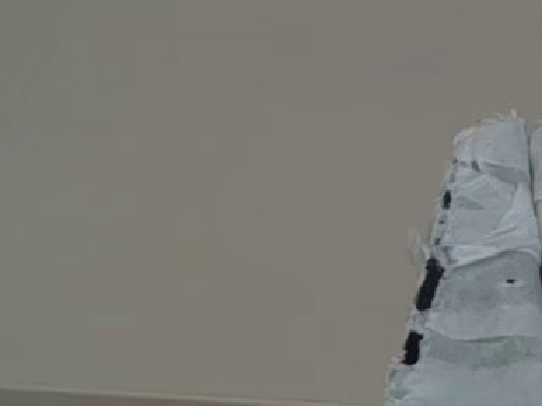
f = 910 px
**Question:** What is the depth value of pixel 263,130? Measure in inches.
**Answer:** Around 11.3in

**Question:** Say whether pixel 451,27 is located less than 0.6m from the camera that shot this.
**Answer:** Yep

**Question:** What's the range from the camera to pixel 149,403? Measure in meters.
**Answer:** Around 0.247m

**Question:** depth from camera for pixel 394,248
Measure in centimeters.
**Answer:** Around 25.6cm

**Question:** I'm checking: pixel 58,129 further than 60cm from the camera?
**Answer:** Nope

